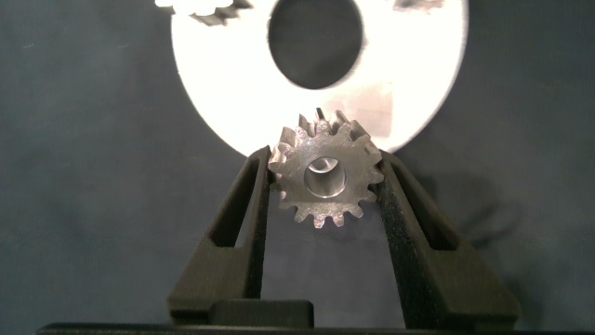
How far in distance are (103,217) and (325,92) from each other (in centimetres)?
15.3

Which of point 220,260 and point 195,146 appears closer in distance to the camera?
point 220,260

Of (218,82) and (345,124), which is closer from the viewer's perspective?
(345,124)

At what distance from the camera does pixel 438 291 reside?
0.067 meters

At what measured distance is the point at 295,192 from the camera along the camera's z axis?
11.0 centimetres

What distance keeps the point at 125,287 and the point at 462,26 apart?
0.247m

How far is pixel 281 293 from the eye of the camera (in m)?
0.192

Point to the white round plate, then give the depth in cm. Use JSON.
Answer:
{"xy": [223, 112], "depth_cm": 16.0}

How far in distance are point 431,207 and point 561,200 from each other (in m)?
0.138

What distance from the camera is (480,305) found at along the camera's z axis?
0.209 feet

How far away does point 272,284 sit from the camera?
0.190m

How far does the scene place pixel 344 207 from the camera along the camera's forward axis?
0.112 metres

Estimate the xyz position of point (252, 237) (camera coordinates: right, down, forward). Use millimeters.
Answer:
(-12, 19, 79)

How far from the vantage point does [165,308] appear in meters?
0.197

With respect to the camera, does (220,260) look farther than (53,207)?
No

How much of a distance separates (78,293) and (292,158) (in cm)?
19.1

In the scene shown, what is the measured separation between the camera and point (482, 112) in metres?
0.161

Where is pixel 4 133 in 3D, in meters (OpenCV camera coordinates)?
(-0.170, -0.019, 0.174)

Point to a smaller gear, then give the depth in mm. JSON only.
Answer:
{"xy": [324, 179], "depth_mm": 118}
